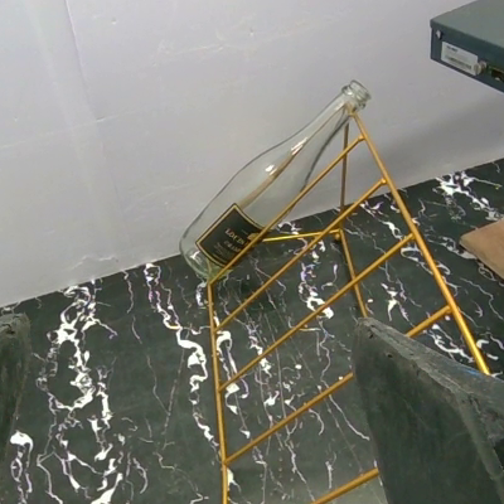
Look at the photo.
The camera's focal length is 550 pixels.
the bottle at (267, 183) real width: 2.6 inches.
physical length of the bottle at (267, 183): 11.6 inches.
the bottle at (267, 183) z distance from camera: 25.6 inches.
